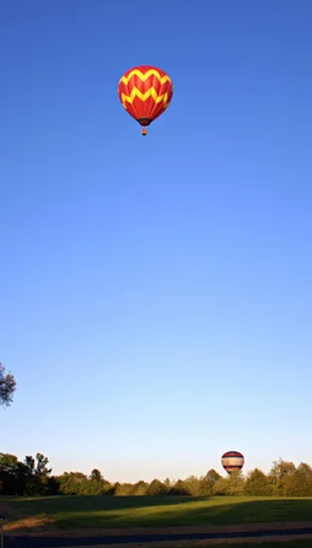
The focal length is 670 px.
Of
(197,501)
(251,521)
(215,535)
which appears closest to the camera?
(215,535)

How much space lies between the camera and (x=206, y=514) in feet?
138

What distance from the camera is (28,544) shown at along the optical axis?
28.6 metres

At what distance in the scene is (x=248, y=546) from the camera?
25.5 metres

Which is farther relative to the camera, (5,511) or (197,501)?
(197,501)

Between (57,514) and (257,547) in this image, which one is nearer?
(257,547)

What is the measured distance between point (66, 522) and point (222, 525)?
8700mm

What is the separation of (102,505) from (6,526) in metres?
16.9

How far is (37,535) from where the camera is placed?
1277 inches

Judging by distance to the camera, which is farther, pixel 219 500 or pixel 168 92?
pixel 219 500

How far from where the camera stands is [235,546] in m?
25.6

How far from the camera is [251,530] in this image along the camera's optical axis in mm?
32719

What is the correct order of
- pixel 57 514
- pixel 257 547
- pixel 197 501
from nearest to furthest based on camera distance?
pixel 257 547 < pixel 57 514 < pixel 197 501

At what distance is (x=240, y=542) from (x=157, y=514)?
55.6 ft

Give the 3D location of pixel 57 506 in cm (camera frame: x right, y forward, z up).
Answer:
(-741, 5128, -1743)

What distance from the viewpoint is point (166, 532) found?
1289 inches

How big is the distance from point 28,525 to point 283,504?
20012mm

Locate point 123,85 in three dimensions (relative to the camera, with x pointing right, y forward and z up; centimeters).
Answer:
(-206, 4205, 1197)

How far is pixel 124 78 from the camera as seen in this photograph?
42062 millimetres

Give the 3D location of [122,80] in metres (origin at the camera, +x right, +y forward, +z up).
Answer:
(-2.16, 42.29, 12.36)

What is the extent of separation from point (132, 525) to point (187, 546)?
1084 cm

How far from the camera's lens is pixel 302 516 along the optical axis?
1543 inches

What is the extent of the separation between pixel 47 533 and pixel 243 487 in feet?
170
